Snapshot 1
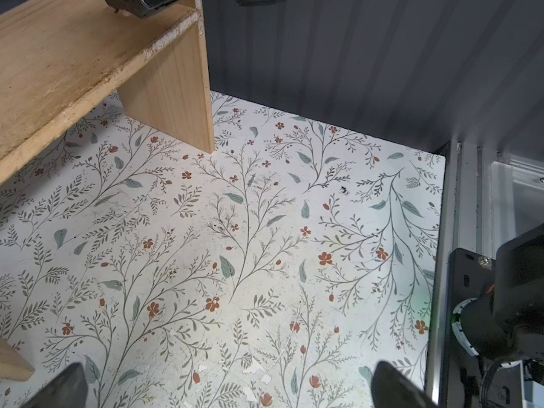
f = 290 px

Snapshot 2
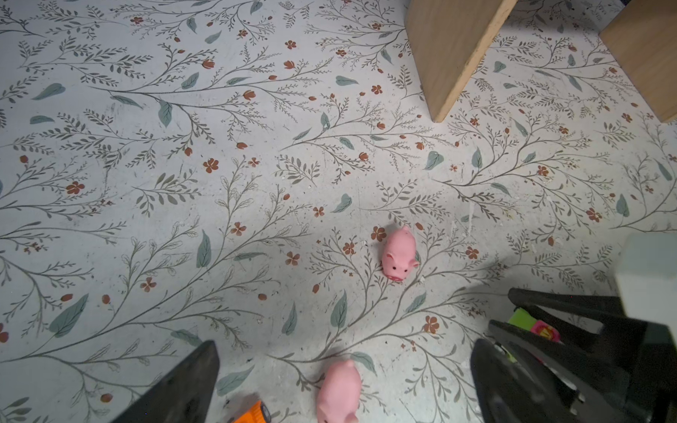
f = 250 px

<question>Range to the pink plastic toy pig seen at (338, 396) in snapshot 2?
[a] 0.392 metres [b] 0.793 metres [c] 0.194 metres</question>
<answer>c</answer>
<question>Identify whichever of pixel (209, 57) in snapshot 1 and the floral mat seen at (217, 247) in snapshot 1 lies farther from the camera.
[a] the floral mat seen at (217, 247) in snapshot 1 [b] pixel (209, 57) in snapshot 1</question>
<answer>b</answer>
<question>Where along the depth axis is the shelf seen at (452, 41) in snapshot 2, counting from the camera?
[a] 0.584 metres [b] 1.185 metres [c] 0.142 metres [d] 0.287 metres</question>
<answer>d</answer>
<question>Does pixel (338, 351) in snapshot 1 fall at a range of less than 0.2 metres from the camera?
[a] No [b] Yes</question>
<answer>a</answer>
